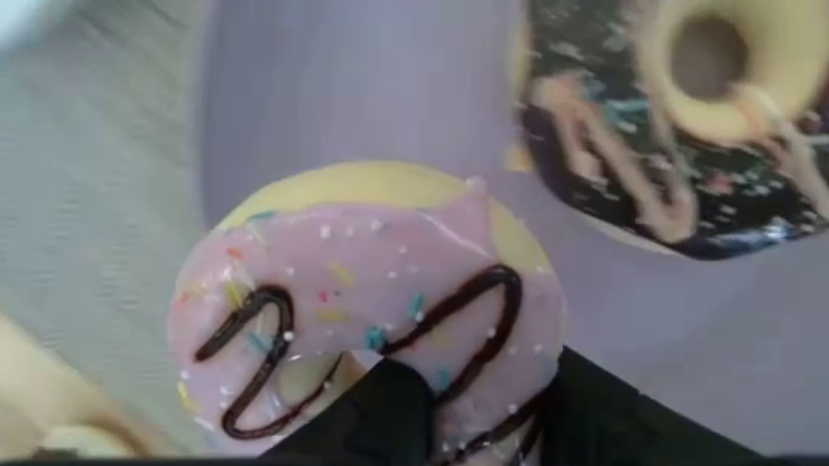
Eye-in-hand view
If a crop box centered on the brown sprinkled donut at (714, 106) were slid until it was centered on the pink dark-striped donut at (368, 324), would it slide right or left?
a. right b. left
Answer: b.
With left and right reversed by mistake, which of the pink dark-striped donut at (368, 324) or the brown sprinkled donut at (714, 106) would be picked as 'the one on the left'?
a. the pink dark-striped donut b. the brown sprinkled donut
Answer: b.
Which side of the photo, top or bottom, should a crop start from so that the pink dark-striped donut at (368, 324) disappears before the brown sprinkled donut at (714, 106)?
a. bottom b. top
Answer: a.
Using screen coordinates where y increases downward, is the dy needed to move a cursor from the brown sprinkled donut at (714, 106) to the pink dark-striped donut at (368, 324) positive or negative?
a. positive b. negative
Answer: a.
